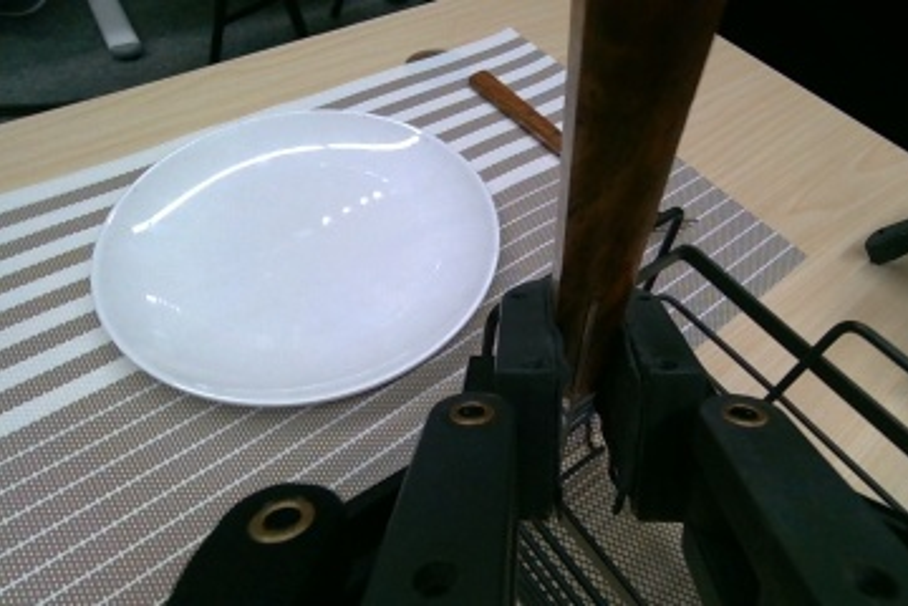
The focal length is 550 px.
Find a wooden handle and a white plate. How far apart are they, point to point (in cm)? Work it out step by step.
Wooden handle: pixel (485, 82), depth ≈ 39.6 cm
White plate: pixel (296, 251), depth ≈ 29.6 cm
Offset in the image plane ≈ 16.2 cm
Depth offset = 39.6 − 29.6 = 10.0 cm
Distance = √(offset in the image plane² + depth offset²) = √(16.2² + 10.0²) = 19.0 cm
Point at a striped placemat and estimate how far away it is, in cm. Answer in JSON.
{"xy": [129, 460], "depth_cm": 22.9}
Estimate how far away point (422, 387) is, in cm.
26.3
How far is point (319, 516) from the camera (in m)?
0.058
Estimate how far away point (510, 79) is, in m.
0.415
